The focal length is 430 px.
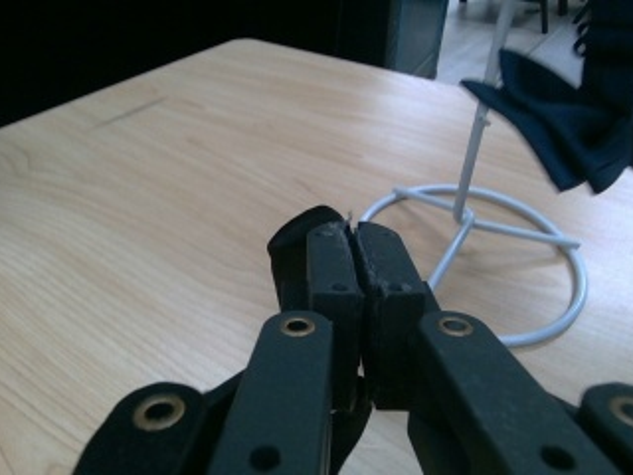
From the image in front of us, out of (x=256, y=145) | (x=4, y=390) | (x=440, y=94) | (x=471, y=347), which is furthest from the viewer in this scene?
(x=440, y=94)

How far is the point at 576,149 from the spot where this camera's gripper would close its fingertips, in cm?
6.8

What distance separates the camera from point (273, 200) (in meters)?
0.304

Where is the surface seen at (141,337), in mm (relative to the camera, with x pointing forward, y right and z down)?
(219, -89, 51)

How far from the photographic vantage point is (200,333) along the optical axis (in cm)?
22.0

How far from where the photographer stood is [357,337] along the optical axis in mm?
81

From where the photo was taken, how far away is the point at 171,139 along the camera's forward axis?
0.373 meters

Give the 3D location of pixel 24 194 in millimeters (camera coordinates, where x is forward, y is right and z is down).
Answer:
(314, -214, -31)

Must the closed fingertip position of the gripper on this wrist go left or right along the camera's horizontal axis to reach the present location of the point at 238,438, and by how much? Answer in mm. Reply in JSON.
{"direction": "left", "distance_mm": 17}

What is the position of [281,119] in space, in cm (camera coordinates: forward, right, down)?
(40.0, -3.2, -10.9)

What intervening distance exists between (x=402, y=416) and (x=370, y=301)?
0.127m

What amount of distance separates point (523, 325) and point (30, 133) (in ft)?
1.393

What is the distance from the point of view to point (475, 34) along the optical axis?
2.671 metres

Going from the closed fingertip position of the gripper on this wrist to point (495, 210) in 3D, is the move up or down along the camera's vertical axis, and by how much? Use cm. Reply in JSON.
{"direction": "up", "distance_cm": 2.5}

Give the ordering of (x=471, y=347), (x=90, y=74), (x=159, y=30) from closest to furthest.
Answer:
(x=471, y=347) → (x=90, y=74) → (x=159, y=30)

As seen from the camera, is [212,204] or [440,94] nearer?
[212,204]

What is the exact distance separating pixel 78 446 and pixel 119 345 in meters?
0.050

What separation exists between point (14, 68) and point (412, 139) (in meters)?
0.883

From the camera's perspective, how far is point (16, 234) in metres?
0.279

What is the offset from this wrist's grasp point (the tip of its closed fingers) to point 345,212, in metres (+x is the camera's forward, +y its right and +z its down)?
(0.182, 0.011, -0.023)

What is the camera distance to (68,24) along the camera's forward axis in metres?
0.912

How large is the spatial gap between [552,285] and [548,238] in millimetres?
31

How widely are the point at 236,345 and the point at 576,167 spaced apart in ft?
0.543

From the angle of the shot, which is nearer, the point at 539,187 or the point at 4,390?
the point at 4,390

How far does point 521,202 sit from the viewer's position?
11.50 inches

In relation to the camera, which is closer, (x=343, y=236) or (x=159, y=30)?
(x=343, y=236)

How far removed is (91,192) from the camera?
314mm
